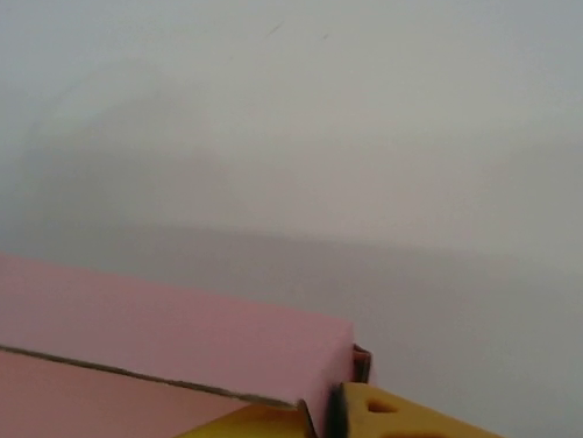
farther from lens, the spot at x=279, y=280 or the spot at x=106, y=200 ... the spot at x=106, y=200
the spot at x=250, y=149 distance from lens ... 277 mm
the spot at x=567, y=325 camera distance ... 185 mm
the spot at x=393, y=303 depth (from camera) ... 207 mm
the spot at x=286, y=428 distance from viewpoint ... 73 mm
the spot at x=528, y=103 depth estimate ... 255 mm
